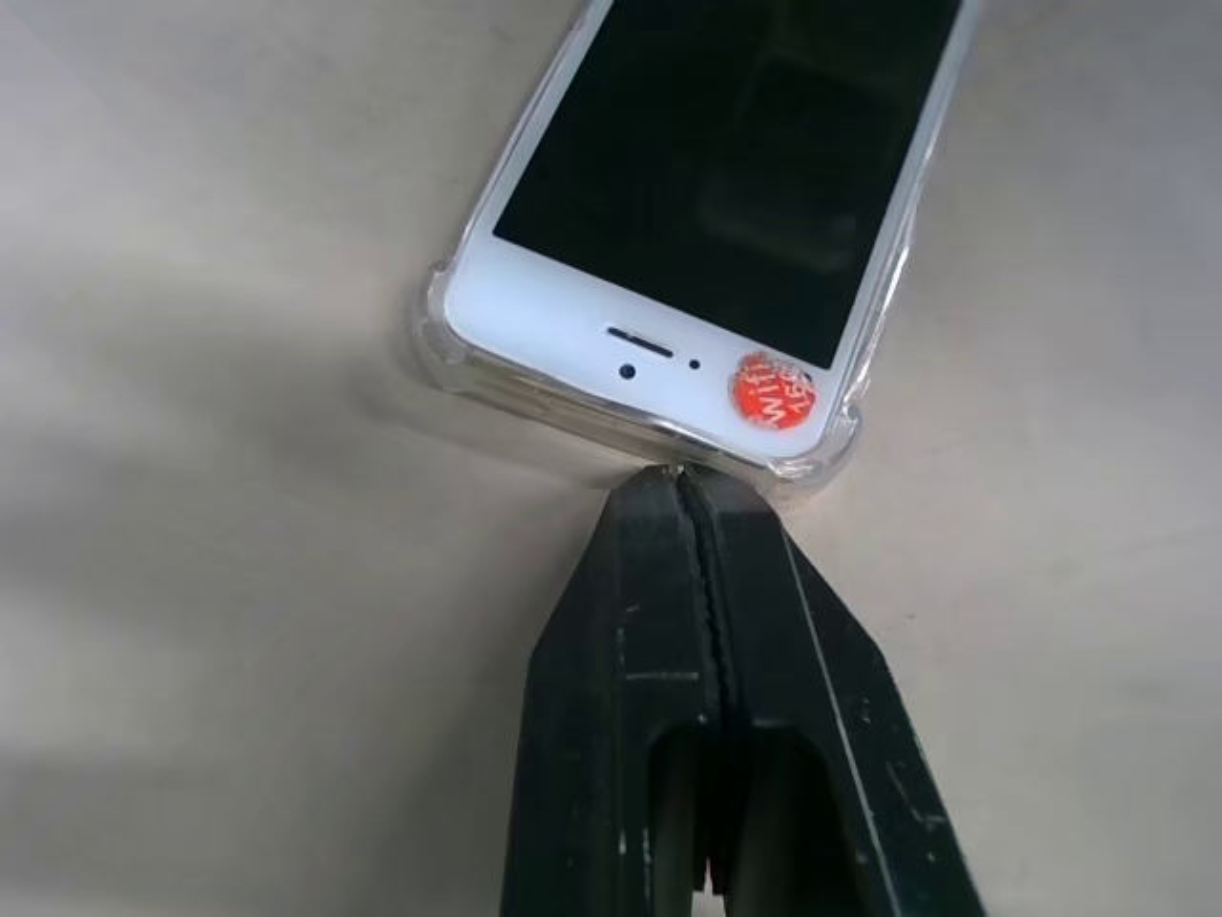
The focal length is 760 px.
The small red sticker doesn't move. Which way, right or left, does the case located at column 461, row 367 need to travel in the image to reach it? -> right
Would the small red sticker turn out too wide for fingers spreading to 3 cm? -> No.
